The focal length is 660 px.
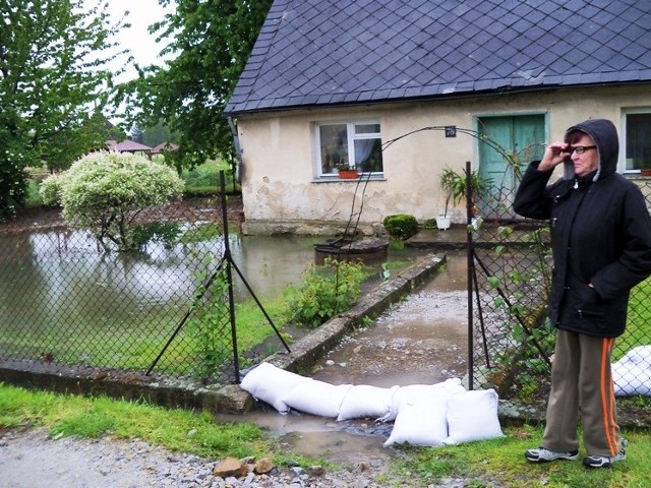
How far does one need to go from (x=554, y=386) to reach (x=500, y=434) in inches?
24.7

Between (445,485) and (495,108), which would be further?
(495,108)

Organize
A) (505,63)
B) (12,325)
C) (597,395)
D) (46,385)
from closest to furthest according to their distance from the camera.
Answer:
(597,395)
(46,385)
(12,325)
(505,63)

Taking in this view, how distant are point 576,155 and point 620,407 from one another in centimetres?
186

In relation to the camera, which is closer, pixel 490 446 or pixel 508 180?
pixel 490 446

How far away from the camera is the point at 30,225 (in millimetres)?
18656

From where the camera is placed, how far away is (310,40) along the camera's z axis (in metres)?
15.2

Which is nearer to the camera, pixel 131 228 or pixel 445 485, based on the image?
pixel 445 485

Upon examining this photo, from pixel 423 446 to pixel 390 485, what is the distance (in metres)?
0.51

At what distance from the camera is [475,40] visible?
1320 centimetres

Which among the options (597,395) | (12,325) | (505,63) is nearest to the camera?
(597,395)

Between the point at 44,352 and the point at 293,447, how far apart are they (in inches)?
140

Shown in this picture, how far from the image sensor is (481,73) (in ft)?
41.1

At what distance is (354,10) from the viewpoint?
15.3 metres

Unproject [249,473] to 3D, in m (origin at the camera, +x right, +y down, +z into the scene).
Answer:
(-0.47, 1.41, 4.10)

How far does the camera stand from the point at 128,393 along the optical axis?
555cm

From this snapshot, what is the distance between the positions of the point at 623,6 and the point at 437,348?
30.2 ft

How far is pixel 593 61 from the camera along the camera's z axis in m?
11.8

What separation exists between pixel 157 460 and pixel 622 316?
9.87 ft

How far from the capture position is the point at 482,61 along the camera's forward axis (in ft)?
41.8

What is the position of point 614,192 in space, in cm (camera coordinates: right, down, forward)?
(152, -27, 350)

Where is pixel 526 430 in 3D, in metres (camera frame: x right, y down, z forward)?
(1.30, 1.21, 4.31)

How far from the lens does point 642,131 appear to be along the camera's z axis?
39.4 feet
